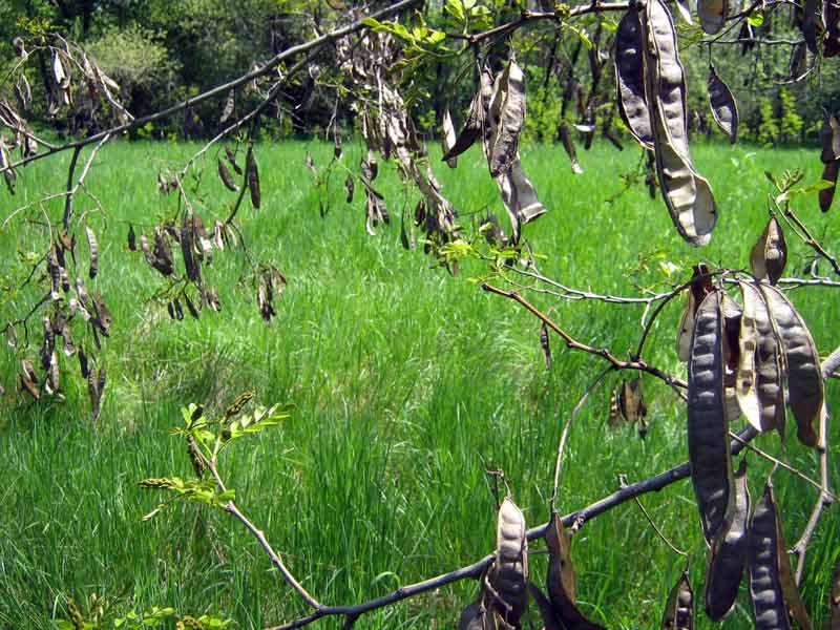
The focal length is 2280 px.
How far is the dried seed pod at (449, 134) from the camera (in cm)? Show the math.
Edge pixels: (447, 108), (451, 168)
Real size ≈ 3.0 cm
Size in pixels = √((451 − 447)² + (168 − 108)²) = 60 px
Depth = focal length × real size / size in pixels = 2280 × 3.0 / 60 = 114.0 cm
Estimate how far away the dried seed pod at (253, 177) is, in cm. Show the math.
Edge pixels: (249, 146), (256, 209)
Real size ≈ 4.5 cm
Size in pixels = √((256 − 249)² + (209 − 146)²) = 63 px
Depth = focal length × real size / size in pixels = 2280 × 4.5 / 63 = 162.9 cm
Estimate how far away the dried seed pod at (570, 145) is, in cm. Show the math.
Edge pixels: (561, 121), (577, 174)
Real size ≈ 3.3 cm
Size in pixels = √((577 − 561)² + (174 − 121)²) = 55 px
Depth = focal length × real size / size in pixels = 2280 × 3.3 / 55 = 136.8 cm
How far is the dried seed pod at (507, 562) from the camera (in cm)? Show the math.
Edge pixels: (511, 499), (507, 622)
Real size ≈ 5.5 cm
Size in pixels = √((511 − 507)² + (622 − 499)²) = 123 px
Depth = focal length × real size / size in pixels = 2280 × 5.5 / 123 = 102.0 cm
